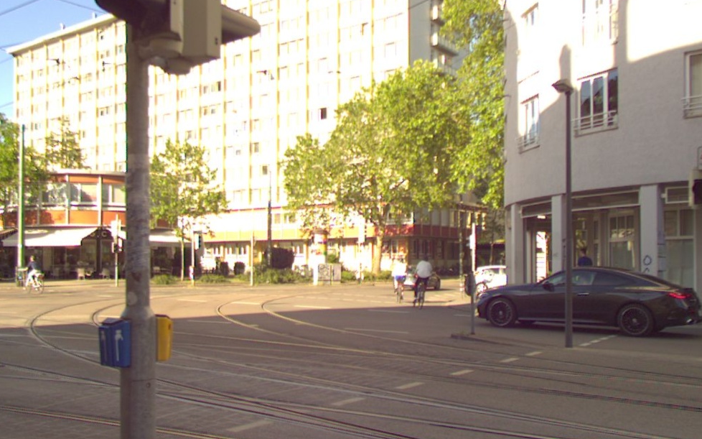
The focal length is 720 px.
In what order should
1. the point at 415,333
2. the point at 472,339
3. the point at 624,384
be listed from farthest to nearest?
the point at 415,333 > the point at 472,339 > the point at 624,384

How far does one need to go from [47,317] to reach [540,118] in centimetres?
2059

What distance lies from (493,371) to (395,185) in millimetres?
44382

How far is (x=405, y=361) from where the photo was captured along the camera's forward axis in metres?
12.4

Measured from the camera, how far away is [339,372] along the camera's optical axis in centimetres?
1135

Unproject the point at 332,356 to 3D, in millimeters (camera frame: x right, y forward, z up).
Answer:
(-356, 13190, -2477)

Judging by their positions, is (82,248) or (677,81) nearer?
(677,81)

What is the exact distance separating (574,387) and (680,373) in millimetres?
2068

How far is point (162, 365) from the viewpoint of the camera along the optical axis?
1243 centimetres

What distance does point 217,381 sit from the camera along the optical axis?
34.2ft

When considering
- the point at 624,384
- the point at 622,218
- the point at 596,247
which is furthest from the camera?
the point at 596,247

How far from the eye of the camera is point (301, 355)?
1370 centimetres

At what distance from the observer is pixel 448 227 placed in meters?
79.7

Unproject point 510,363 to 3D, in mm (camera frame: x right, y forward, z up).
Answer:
(2578, 11788, -2280)

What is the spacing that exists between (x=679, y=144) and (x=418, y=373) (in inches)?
429

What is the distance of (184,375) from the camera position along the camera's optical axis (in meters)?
11.1

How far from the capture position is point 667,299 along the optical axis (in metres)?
14.8

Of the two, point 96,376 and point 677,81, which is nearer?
point 96,376

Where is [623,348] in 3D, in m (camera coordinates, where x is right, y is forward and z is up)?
(5.38, 14.52, -2.48)

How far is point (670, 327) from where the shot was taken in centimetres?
1475

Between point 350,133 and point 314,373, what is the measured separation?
152 feet

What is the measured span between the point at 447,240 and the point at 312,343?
6469 centimetres

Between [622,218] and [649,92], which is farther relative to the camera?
[622,218]
